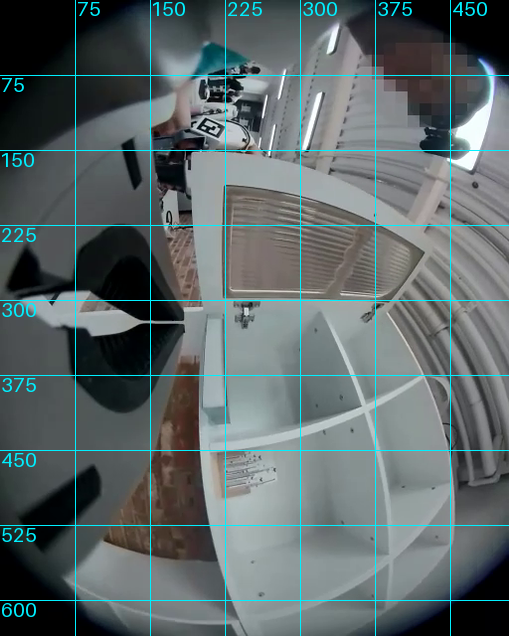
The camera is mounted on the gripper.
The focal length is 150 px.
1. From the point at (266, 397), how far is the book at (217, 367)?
Roughly 32.5 centimeters in a straight line.
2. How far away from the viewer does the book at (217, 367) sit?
Roughly 22.3 centimeters from the viewpoint.
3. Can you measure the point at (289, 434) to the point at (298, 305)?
Around 29.0 centimeters.
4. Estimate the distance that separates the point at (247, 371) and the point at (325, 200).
I'd say 51.9 centimeters.
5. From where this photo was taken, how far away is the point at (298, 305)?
I'd estimate 38.2 centimeters.
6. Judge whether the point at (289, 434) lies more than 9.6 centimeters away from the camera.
Yes.
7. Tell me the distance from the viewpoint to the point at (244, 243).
Roughly 24.4 centimeters.
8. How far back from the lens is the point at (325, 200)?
19.4 centimeters from the camera.
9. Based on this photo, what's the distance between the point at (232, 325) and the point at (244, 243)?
Somewhere around 21.9 centimeters.
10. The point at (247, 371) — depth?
About 52.0 centimeters.
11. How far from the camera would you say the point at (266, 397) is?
The point at (266, 397) sits about 47.3 centimeters away.
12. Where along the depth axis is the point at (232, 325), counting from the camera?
Roughly 40.2 centimeters from the viewpoint.
